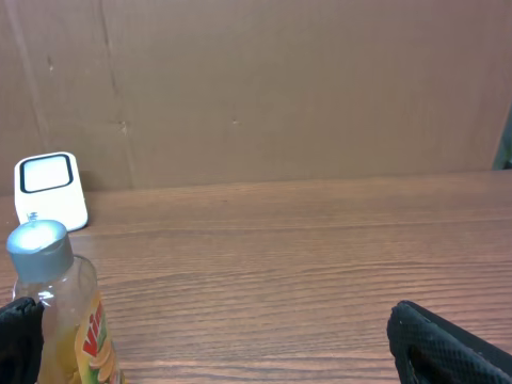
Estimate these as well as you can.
In this image, the bottle @ (58,275) sits on the gripper's left.
Ignoring sideways offset, the bottle @ (58,275) is ahead of the fingertips along the gripper's axis by 80mm.
